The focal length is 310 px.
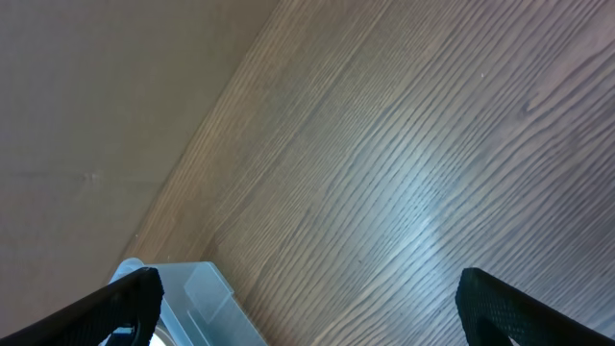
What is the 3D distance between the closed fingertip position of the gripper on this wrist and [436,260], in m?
0.297

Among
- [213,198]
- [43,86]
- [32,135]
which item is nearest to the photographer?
[43,86]

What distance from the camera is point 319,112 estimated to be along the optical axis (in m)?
0.431

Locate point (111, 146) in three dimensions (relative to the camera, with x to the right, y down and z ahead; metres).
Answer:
(-0.284, -0.037, 0.456)

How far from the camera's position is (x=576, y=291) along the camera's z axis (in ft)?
0.938

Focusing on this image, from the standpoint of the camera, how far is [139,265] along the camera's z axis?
1.247ft

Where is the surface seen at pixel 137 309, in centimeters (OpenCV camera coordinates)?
(-4.5, 3.7, 8.3)

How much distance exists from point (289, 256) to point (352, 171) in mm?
147

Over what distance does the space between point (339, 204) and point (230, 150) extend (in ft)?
0.677

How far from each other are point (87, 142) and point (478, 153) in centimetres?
49.7

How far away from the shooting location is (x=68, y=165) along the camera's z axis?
1.416 ft

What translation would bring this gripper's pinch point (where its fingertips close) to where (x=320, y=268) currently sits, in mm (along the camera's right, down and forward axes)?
(21, 92, 315)

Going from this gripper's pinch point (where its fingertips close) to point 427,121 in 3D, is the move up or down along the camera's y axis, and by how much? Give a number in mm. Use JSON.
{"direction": "up", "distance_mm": 93}

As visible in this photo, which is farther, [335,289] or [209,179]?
[209,179]

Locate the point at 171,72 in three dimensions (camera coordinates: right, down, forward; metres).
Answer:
(-0.192, -0.143, 0.446)

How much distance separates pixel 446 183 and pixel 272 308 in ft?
0.945

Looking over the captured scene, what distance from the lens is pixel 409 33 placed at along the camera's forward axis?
38.1 centimetres

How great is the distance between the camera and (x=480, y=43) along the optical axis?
0.343m

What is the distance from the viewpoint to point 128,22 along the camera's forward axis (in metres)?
0.370

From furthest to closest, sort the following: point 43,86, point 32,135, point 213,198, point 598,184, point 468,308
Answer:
point 213,198
point 32,135
point 43,86
point 598,184
point 468,308

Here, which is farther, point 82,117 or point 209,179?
point 209,179

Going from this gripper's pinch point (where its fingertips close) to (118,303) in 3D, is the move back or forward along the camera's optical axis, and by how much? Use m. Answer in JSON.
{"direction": "back", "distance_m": 0.020}

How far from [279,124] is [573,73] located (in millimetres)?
341

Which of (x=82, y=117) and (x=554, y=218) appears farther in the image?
(x=82, y=117)

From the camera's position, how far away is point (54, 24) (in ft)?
1.074

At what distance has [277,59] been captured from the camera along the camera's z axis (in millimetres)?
474

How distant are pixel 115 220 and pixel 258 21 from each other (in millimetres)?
421
